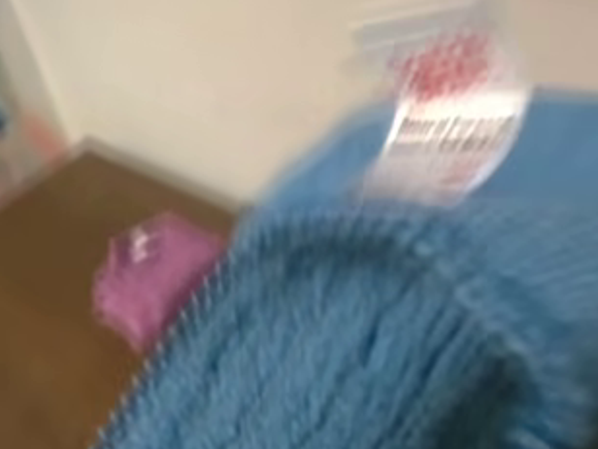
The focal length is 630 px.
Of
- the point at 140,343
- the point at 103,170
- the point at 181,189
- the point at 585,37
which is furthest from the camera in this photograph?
the point at 103,170

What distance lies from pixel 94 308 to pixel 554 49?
1.856 ft

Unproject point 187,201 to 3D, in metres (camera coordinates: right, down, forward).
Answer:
(-0.155, -0.033, 0.861)

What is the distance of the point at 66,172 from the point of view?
3.166 feet

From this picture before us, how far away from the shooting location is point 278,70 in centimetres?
59.0

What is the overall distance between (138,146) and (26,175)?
246 mm

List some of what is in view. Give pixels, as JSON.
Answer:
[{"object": "cloth", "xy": [492, 341]}]

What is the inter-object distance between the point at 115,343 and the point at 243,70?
33.4cm

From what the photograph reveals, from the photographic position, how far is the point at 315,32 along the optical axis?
0.536 meters

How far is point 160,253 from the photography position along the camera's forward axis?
73.0 cm

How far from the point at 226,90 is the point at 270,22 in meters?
0.117

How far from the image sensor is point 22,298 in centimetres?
77.5

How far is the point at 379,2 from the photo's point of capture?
0.482 metres

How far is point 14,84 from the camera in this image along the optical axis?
87.3 centimetres

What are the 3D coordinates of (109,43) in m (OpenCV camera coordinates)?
(-0.227, -0.216, 0.722)

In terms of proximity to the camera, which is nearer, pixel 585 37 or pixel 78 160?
pixel 585 37

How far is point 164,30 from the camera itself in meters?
0.649

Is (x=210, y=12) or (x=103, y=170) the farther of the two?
(x=103, y=170)
